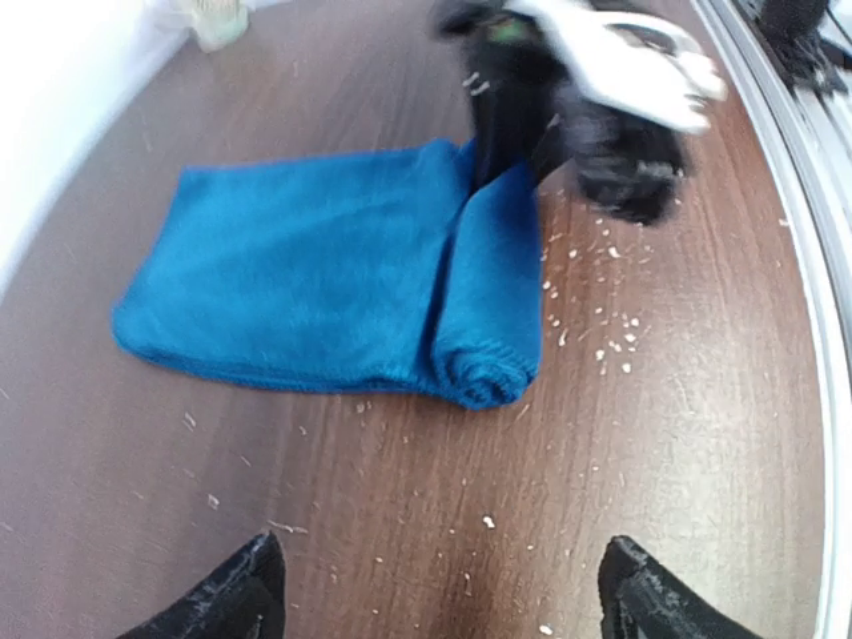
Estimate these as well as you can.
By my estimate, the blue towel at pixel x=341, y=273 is 22.9 cm from the camera.
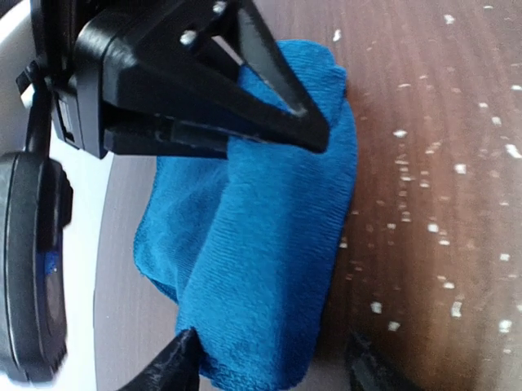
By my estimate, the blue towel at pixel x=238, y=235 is 9.1 cm from the camera.
